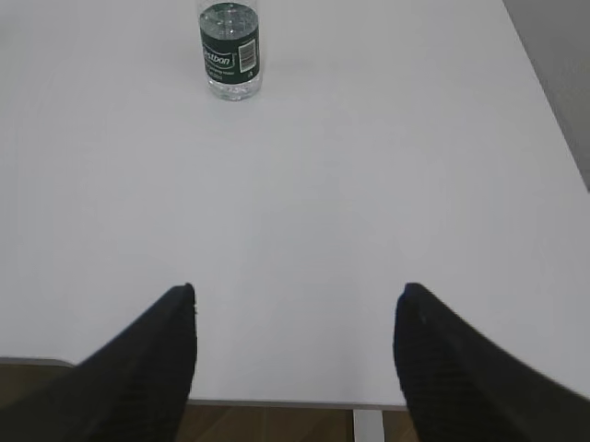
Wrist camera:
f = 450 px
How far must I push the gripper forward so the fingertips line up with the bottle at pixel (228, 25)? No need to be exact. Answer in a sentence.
The approach-axis offset between the TCP and the bottle at pixel (228, 25) is 35 centimeters.
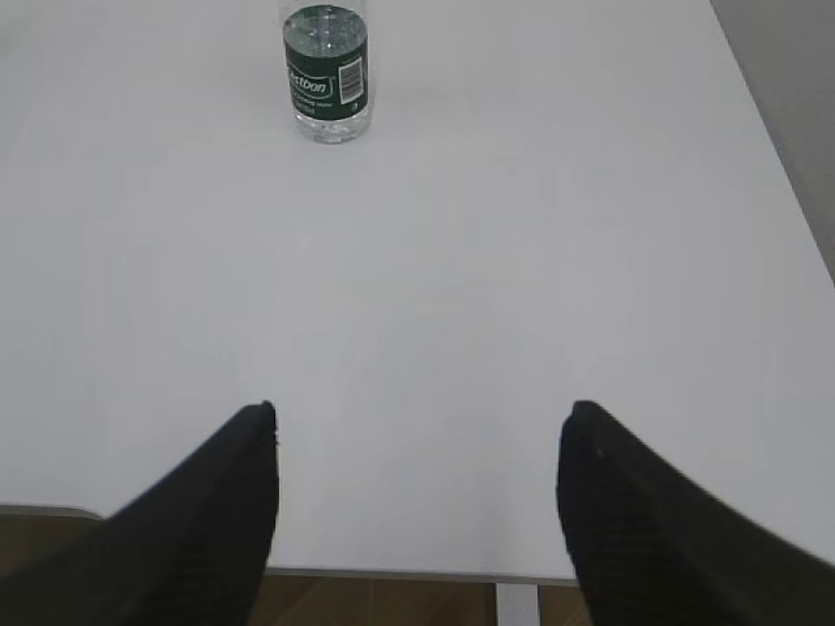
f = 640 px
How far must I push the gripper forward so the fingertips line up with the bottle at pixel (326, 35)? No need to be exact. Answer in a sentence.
The approach-axis offset between the TCP and the bottle at pixel (326, 35) is 35 centimeters.
